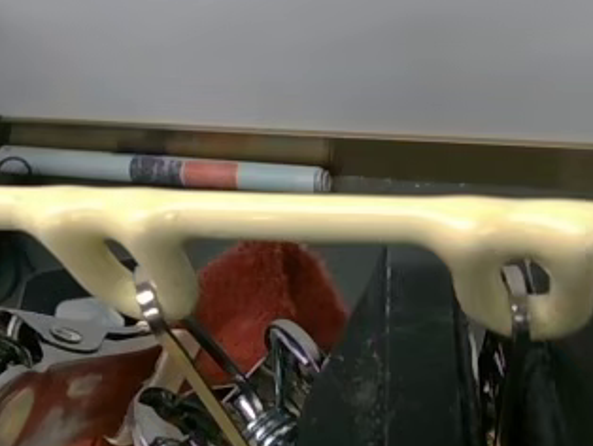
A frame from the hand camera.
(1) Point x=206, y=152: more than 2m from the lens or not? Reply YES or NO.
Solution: NO
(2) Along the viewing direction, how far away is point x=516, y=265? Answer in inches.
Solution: 2.6in
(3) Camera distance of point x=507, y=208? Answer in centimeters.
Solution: 6.6cm
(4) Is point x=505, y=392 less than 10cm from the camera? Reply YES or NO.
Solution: YES
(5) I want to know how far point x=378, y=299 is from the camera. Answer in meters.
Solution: 0.077m
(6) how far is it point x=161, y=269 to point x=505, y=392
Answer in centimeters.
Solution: 3.6cm
